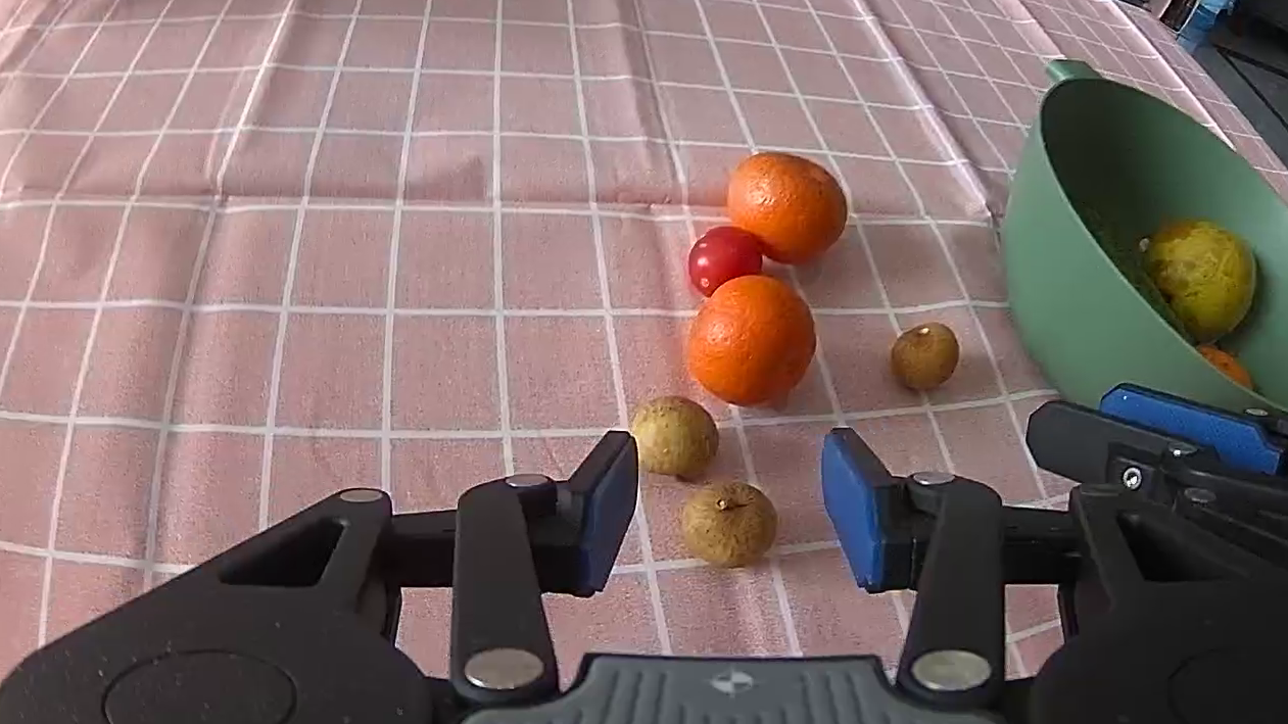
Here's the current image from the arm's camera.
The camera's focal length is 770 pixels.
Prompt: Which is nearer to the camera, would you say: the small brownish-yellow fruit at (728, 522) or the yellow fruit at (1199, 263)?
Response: small brownish-yellow fruit

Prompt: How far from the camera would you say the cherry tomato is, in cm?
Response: 27.4

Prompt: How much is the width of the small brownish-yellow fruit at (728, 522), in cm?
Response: 2.7

